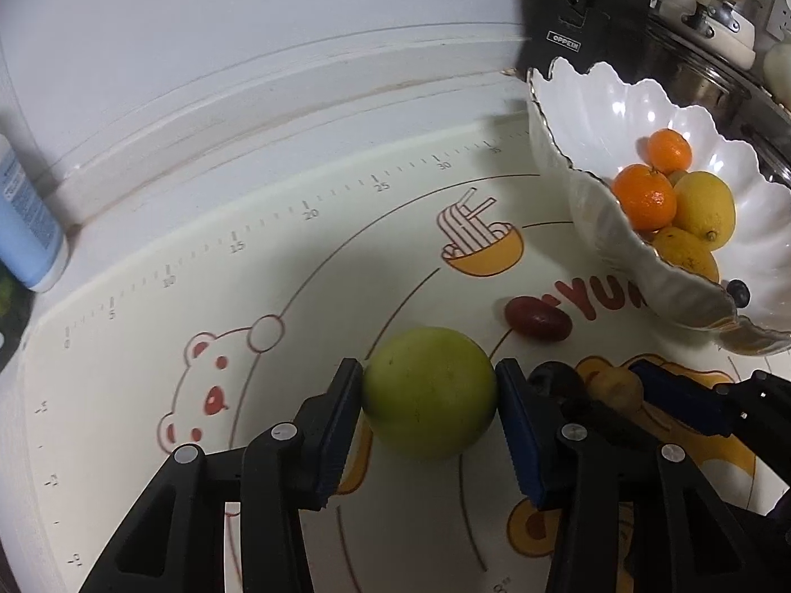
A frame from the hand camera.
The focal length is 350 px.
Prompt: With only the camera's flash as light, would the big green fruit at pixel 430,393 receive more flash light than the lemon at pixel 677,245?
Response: Yes.

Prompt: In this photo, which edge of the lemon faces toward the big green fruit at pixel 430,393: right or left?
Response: Left.

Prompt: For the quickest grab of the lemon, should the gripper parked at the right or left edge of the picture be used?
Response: Right.

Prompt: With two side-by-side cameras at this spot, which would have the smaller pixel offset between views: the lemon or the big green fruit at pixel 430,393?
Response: The lemon.

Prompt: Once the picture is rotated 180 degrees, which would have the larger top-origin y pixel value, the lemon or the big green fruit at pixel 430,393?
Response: The lemon.

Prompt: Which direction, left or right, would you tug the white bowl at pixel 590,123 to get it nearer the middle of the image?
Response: Left.

